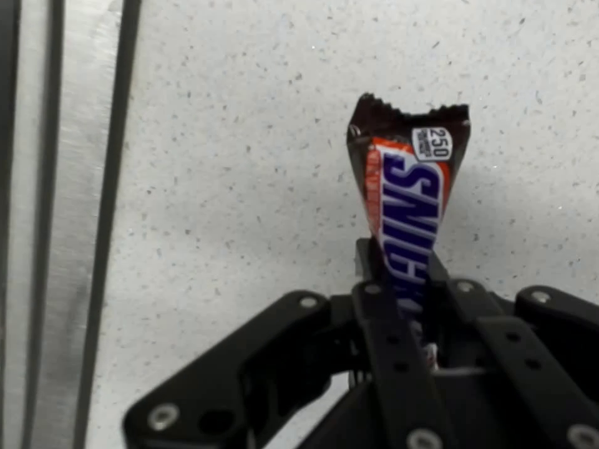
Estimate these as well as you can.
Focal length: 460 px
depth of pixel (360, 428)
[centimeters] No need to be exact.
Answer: 8 centimetres.
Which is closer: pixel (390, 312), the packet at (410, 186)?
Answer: Pixel (390, 312).
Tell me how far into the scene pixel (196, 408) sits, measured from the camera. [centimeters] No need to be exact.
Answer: 8 centimetres.
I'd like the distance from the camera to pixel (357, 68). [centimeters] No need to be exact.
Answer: 21 centimetres.
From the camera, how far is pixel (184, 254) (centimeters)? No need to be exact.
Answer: 24 centimetres.
